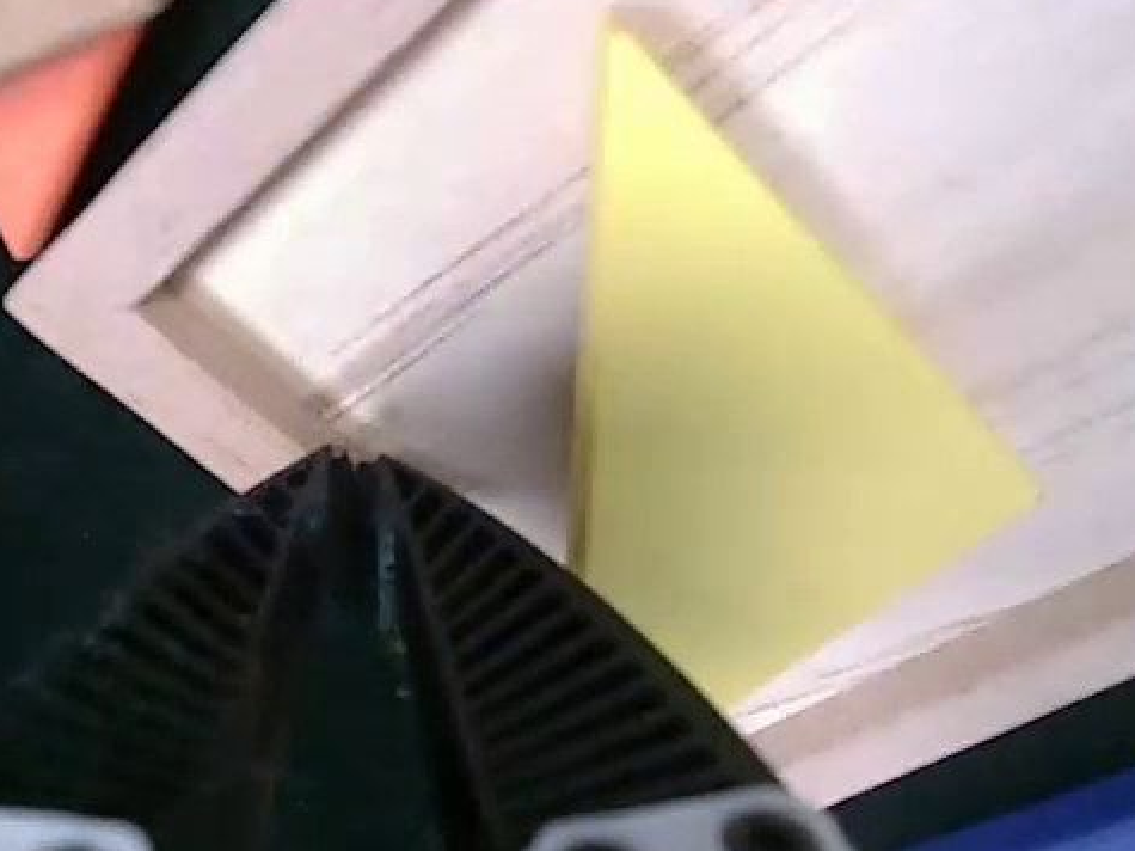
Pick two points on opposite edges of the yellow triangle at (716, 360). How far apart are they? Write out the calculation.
Physical size ≈ 3.9 cm
Endpoints: (573, 490), (834, 254)
Apparent size = √((834 - 573)² + (490 - 254)²) = 352 px
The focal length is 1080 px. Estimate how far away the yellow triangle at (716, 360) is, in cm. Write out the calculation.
Depth = focal length × physical size / apparent size = 1080 × 3.9 / 352 = 12.0 cm
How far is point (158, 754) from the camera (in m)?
0.086
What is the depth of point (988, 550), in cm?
13.2
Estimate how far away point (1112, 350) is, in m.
0.115
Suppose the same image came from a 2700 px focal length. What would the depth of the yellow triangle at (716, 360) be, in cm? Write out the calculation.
Depth = focal length × physical size / apparent size = 2700 × 3.9 / 352 = 29.9 cm
